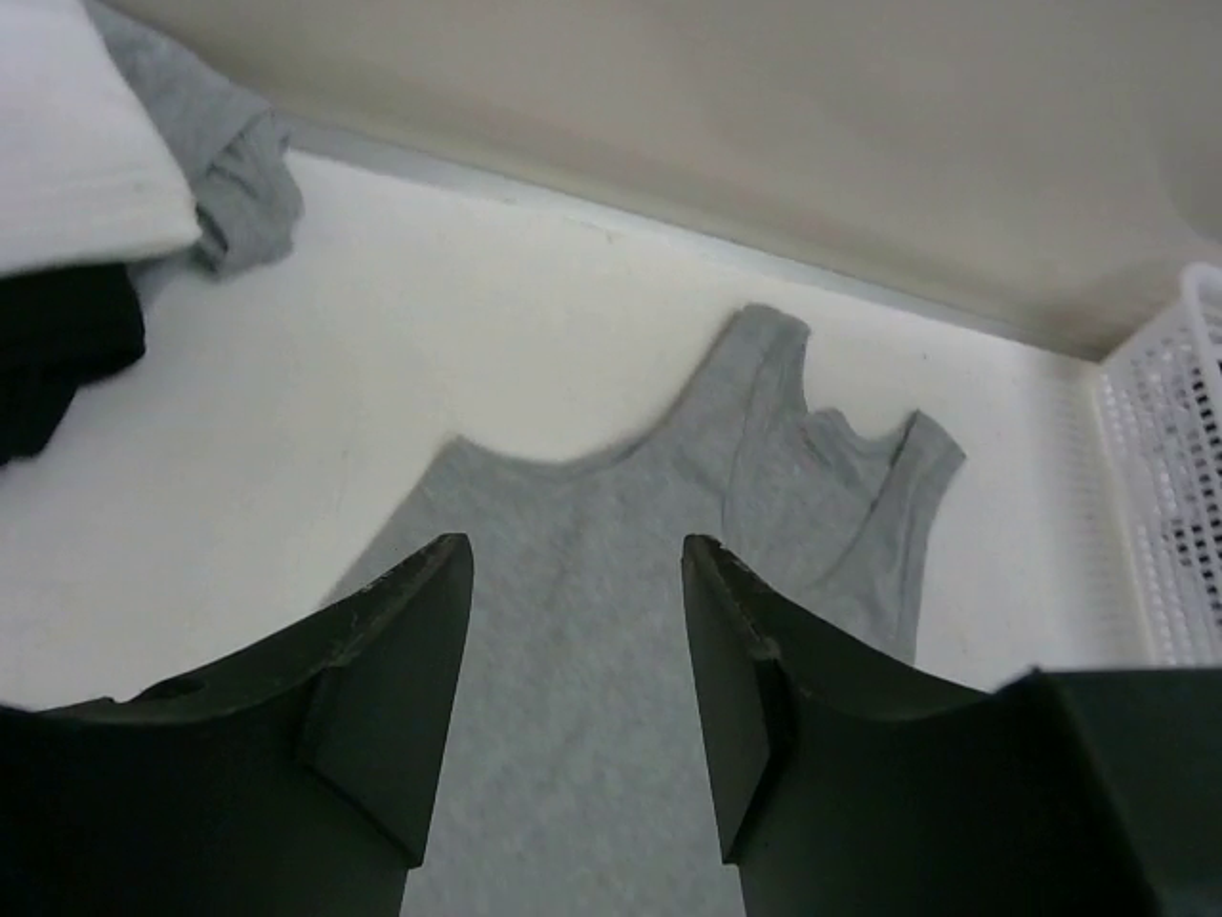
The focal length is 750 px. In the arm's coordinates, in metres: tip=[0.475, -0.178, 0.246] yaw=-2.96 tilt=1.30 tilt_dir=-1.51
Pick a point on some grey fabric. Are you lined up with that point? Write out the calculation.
Grey fabric: at (575, 803)
Going straight down, the gripper lands at: (395, 678)
Gap right in the picture ≈ 0.090 m
Gap up in the picture ≈ -0.054 m
Picture right, in the arm's axes = (cos(yaw), sin(yaw)) = (cos(-2.96), sin(-2.96)) = (-0.984, -0.181)
Picture up, in the arm's axes = (-sin(yaw), cos(yaw)) = (0.181, -0.984)
Move = gap right × picture right + gap up × picture up = 0.090 × (-0.984, -0.181) + (-0.054) × (0.181, -0.984) = (-0.098, 0.037) m
Goal = tip + move = (0.475, -0.178) + (-0.098, 0.037) = (0.377, -0.141) m
Distance to move = √((-0.098)² + 0.037²) = 0.105 m
Lined up (within 0.02 m)? 0.105 ≥ 0.02, so no
